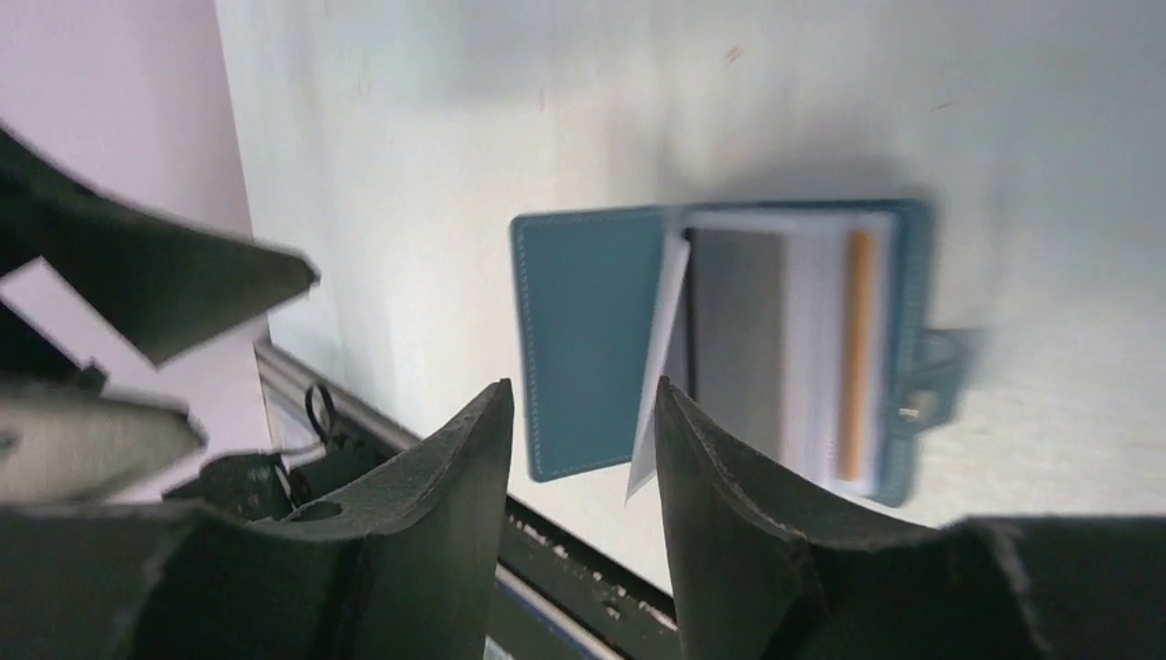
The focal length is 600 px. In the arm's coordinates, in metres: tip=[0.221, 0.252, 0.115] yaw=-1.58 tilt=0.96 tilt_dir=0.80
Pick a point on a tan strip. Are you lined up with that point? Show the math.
Tan strip: pixel (860, 241)
Going straight down, the gripper lands at: (746, 335)
Error right in the image ≈ 0.030 m
Error up in the image ≈ 0.033 m
Image right, in the arm's axes = (cos(yaw), sin(yaw)) = (cos(-1.58), sin(-1.58)) = (-0.009, -1.000)
Image up, in the arm's axes = (-sin(yaw), cos(yaw)) = (1.000, -0.009)
Move = error right × image right + error up × image up = 0.030 × (-0.009, -1.000) + 0.033 × (1.000, -0.009) = (0.033, -0.030) m
New position = tip + move = (0.221, 0.252) + (0.033, -0.030) = (0.254, 0.222) m
Length of the move = √(0.033² + (-0.030)²) = 0.045 m
Lined up (within 0.02 m)? 0.045 ≥ 0.02, so no
